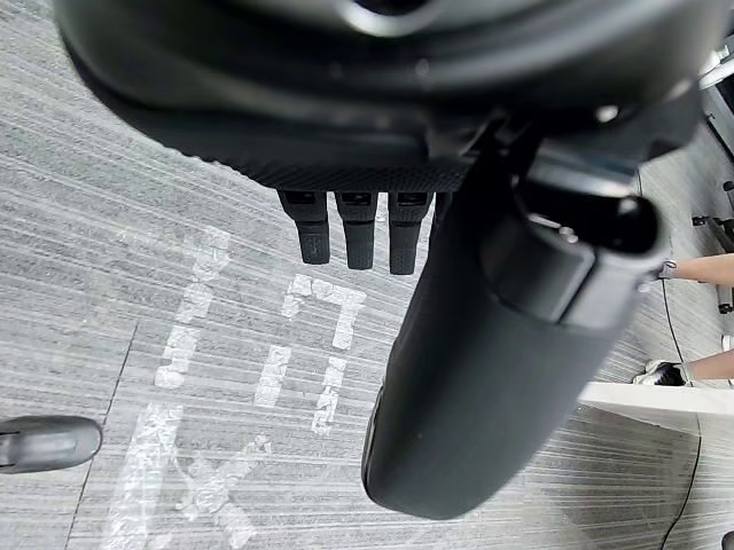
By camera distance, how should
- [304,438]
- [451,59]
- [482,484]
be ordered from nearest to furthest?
[451,59], [482,484], [304,438]

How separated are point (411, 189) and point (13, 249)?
0.602 metres

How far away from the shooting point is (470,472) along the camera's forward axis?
0.211 ft

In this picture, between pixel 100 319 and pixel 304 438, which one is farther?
pixel 304 438

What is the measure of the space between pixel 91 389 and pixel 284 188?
1.866 ft

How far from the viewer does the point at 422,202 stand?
0.115 meters

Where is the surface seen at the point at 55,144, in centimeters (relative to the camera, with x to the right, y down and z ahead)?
(-45.1, -20.1, 46.3)

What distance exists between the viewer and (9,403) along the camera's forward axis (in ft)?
1.376

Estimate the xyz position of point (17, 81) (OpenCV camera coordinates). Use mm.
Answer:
(-495, -284, 444)

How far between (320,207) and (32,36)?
2.175 feet

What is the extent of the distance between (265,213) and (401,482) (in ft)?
2.032

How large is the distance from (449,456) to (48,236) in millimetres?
609

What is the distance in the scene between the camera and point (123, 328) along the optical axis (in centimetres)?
49.2

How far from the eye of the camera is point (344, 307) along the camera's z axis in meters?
0.695

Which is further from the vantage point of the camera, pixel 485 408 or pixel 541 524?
pixel 541 524

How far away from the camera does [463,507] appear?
0.073 metres

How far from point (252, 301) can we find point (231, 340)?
0.243 feet

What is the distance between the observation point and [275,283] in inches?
24.44

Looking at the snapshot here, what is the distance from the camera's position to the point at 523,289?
4.4 cm

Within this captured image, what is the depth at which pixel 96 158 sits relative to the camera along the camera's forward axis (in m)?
0.489

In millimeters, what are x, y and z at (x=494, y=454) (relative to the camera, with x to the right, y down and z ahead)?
(20, 29, 60)

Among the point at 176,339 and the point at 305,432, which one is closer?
the point at 176,339

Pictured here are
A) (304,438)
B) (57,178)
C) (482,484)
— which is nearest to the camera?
(482,484)
